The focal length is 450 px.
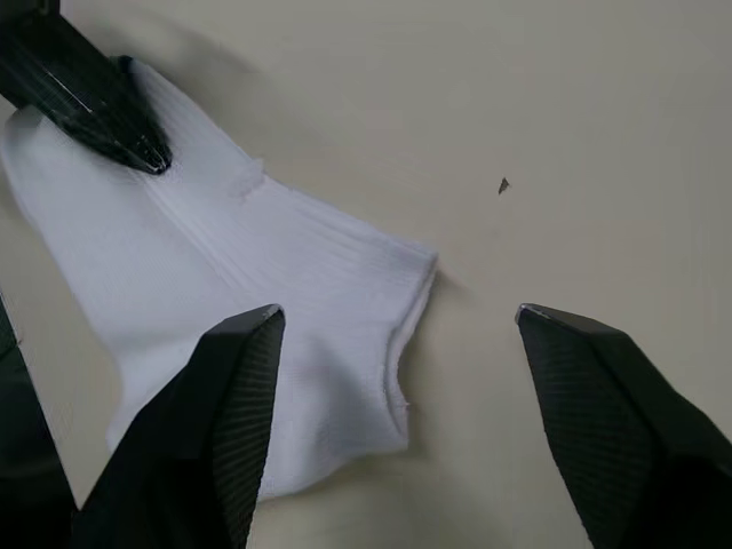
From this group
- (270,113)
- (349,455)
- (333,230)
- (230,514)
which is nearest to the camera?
(230,514)

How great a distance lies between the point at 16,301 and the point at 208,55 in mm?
140

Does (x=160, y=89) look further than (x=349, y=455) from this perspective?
Yes

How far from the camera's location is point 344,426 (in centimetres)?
11.9

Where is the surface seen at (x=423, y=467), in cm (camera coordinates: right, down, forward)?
(1.5, 4.9, 11.3)

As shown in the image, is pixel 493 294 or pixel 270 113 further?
pixel 270 113

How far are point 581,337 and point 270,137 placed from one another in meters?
0.147

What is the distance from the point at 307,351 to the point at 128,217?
3.94 inches

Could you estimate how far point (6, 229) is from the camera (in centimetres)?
19.0

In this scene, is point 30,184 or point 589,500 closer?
point 589,500

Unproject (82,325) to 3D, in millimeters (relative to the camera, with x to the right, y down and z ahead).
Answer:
(-102, 19, 160)

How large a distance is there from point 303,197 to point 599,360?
11.2cm

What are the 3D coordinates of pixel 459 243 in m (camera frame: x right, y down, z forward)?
(0.030, -0.009, 0.142)

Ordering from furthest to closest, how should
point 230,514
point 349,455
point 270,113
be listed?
point 270,113
point 349,455
point 230,514

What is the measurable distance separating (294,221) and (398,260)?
41mm

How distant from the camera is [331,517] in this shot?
4.40 inches

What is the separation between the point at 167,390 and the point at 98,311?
11.3 centimetres

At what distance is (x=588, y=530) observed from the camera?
7.1 cm

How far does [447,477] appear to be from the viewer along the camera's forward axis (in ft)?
0.363

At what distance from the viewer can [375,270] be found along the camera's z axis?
0.139 m

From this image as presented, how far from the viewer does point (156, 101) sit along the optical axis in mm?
195

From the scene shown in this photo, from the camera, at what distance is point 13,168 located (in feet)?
0.661

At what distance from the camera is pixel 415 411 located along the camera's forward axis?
4.65 inches
